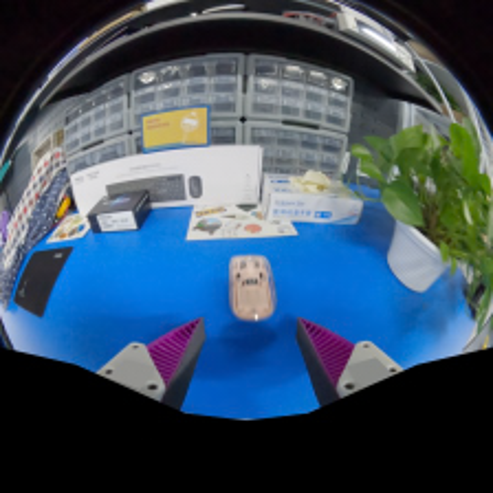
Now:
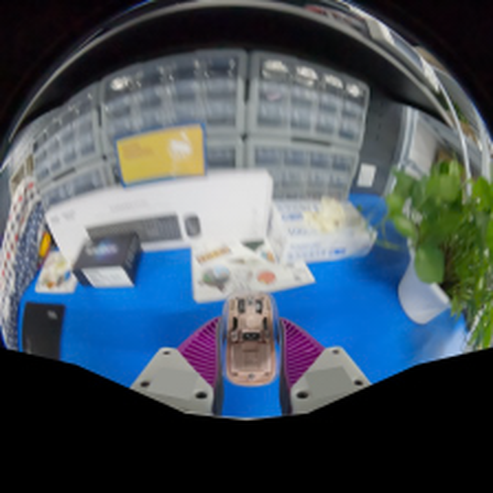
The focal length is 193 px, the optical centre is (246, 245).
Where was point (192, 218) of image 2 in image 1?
[195, 178]
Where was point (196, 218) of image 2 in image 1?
[199, 179]
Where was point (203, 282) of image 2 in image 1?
[196, 228]
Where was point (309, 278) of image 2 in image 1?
[293, 232]
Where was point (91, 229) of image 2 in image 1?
[110, 187]
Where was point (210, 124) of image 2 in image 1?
[216, 109]
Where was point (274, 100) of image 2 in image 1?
[267, 90]
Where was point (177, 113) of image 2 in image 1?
[190, 100]
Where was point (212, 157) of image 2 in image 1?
[216, 134]
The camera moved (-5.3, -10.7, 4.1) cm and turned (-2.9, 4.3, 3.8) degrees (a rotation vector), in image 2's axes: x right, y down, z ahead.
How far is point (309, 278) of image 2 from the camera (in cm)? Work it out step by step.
Match in image 1: (293, 232)
Lens distortion: small
Without the rotation = (293, 232) rotated by (2.9, -4.3, -3.8) degrees = (277, 220)
Shift in y = 220 - 278 = -58 px
Pixels from centre = 220 - 245 = -25 px
Depth = (focal length * move down - pixels from centre * move ahead) / shift = (193 * (-10.7) - (-25) * 4.1) / (-58) = (-2065.1 - (-102.5)) / (-58) = -1962.6 / (-58) = 33.8 cm
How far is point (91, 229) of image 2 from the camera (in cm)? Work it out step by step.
Match in image 1: (110, 187)
Lens distortion: too large to triangulate
Depth by eye ≈ 30.5 cm
